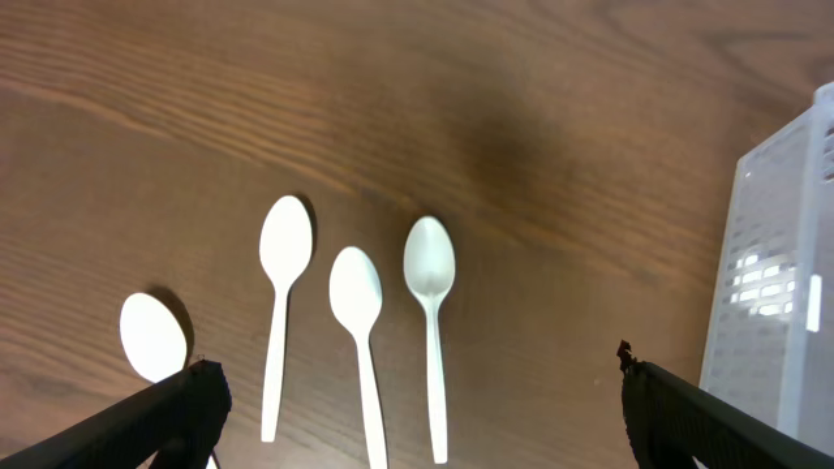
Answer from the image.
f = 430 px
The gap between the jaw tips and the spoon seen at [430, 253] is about 21.5 cm.
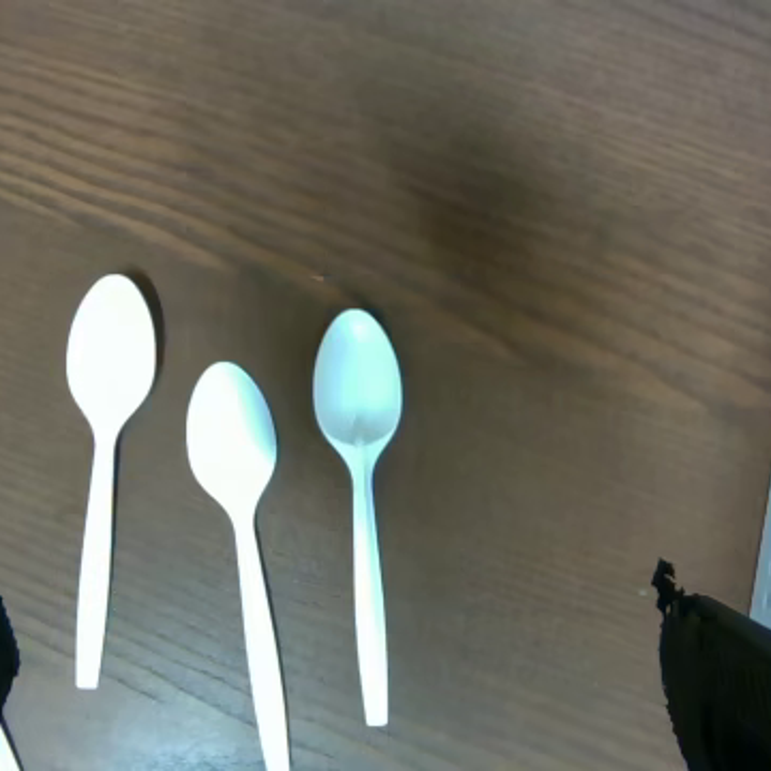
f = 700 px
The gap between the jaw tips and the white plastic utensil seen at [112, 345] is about 22.7 cm.
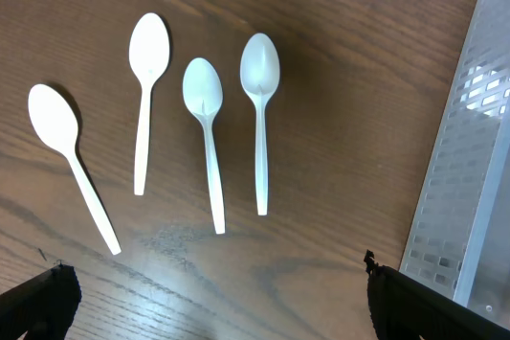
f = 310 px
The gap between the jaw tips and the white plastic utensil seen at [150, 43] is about 25.8 cm.
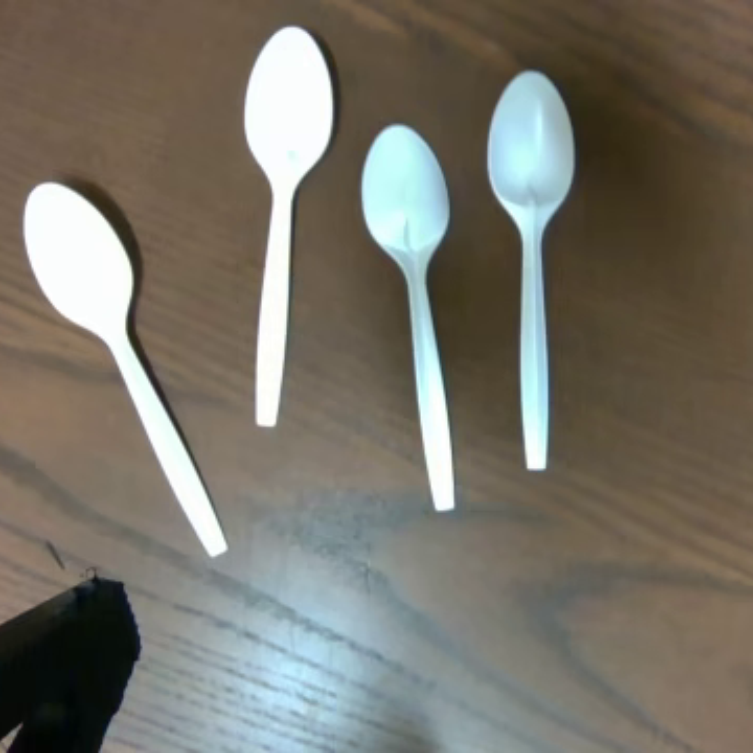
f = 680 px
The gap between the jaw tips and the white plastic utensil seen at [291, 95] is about 25.8 cm.
